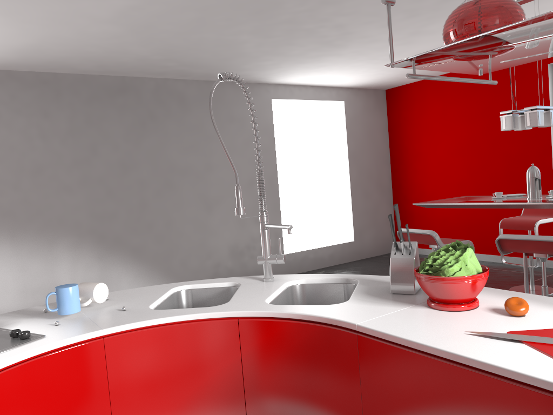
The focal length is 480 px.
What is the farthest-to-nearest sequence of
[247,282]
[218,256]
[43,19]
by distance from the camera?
[218,256] > [43,19] > [247,282]

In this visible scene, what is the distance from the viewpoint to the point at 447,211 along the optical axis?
6890 mm

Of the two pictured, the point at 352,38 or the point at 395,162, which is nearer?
the point at 352,38

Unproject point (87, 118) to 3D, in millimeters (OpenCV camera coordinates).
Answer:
(-2011, -944, 5087)

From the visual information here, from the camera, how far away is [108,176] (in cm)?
521

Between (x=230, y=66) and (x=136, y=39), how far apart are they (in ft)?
4.60

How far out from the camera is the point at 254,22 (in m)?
3.86

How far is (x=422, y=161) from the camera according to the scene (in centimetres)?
717

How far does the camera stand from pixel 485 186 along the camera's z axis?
20.8 ft

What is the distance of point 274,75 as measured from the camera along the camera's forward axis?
19.3ft

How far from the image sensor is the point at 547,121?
12.6 feet

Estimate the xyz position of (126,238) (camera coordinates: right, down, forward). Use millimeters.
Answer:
(-1671, 339, 5320)

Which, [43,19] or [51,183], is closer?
[43,19]

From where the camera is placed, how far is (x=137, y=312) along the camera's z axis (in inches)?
70.1

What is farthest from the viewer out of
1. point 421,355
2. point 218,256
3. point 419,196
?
point 419,196

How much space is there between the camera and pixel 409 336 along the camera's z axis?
1.29m

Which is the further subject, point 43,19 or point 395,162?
point 395,162

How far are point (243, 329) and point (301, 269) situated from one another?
199 inches

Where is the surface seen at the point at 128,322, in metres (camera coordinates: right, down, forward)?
(-0.51, 0.40, 1.65)

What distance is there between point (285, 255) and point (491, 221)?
276 centimetres

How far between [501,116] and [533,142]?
2242 mm

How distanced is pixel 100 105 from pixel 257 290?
12.9 feet

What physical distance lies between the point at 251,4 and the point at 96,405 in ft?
9.37
